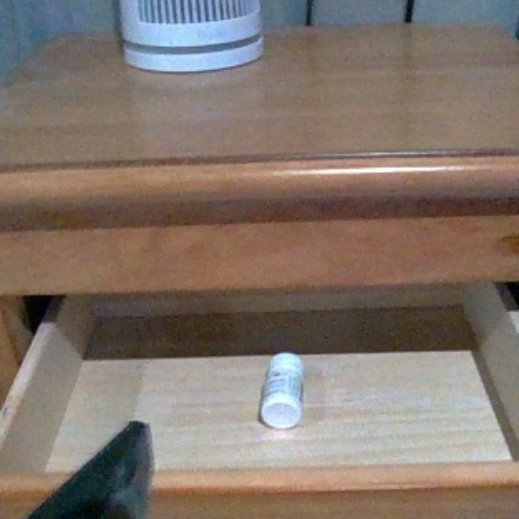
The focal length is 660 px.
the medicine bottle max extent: 6.2 centimeters
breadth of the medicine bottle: 3.0 centimeters
